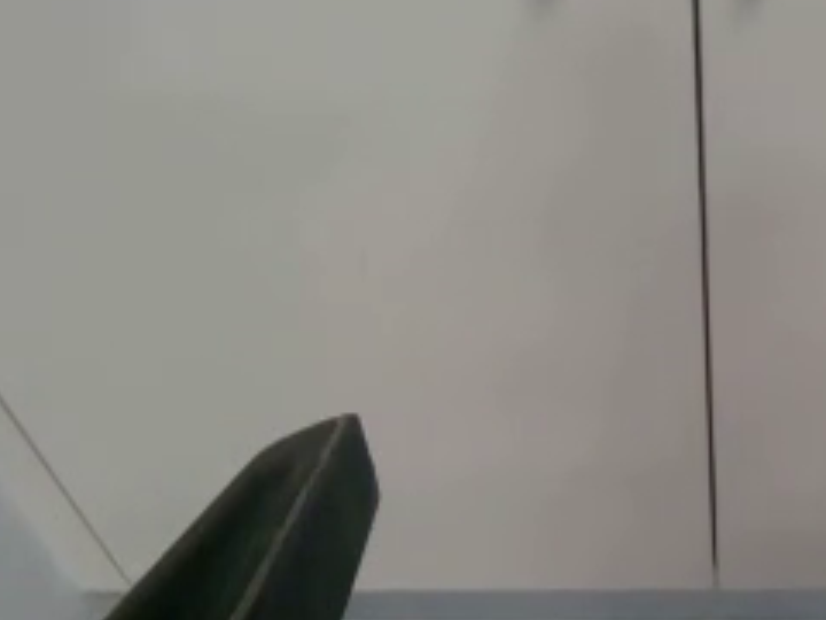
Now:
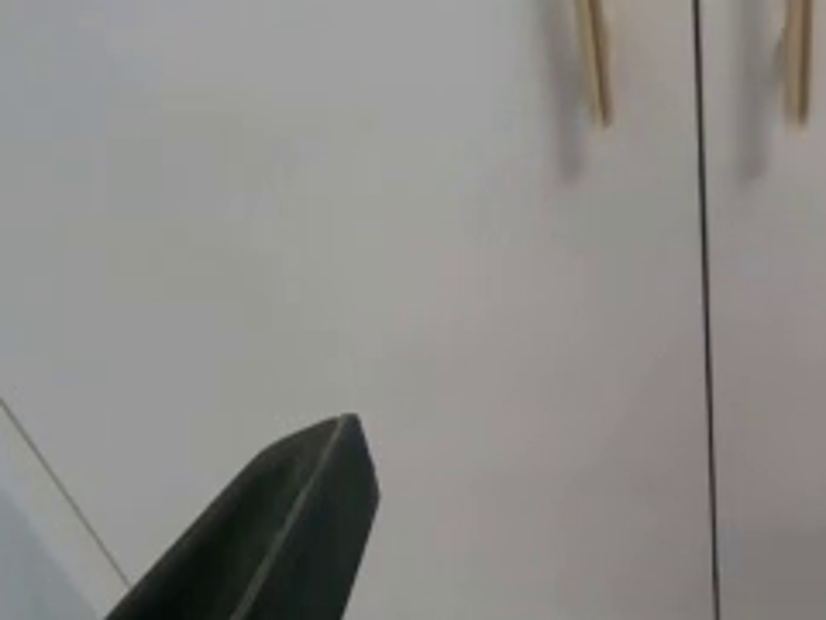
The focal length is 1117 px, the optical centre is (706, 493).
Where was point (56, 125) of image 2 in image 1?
out of view
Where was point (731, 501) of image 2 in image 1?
[730, 402]
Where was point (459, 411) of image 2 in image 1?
[430, 294]
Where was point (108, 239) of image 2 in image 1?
[31, 80]
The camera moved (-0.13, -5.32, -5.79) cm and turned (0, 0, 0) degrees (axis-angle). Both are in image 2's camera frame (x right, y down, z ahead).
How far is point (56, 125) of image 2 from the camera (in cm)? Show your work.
Same point in image 1: out of view, so can't triangulate
Depth ~ 47.5 cm
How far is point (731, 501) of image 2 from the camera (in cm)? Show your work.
Same point in image 1: (730, 402)
Lens distortion: small
Corrected for the turn = (730, 402) rotated by (0, 0, 0) degrees = (730, 402)
Shift in y = 402 - 501 = -99 px
Pixels from centre = 402 - 493 = -91 px
Depth = (focal length * move down - pixels from centre * move ahead) / shift = (1117 * (-5.32) - (-91) * (-5.79)) / (-99) = (-5942.44 - 526.89) / (-99) = -6469.33 / (-99) = 65.3 cm
